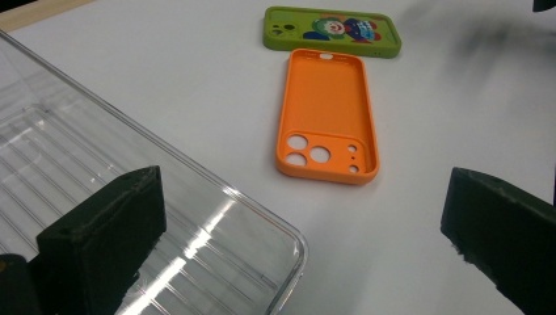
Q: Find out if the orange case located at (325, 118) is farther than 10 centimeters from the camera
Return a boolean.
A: True
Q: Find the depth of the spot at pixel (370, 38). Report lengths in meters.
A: It's about 0.314 meters away.
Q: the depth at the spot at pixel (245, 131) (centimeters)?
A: Estimated at 23.3 centimeters.
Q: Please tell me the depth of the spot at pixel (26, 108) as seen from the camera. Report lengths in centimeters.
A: Maybe 23.2 centimeters.
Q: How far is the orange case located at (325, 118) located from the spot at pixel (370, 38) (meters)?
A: Estimated: 0.135 meters.
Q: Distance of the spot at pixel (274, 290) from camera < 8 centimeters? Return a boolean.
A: False
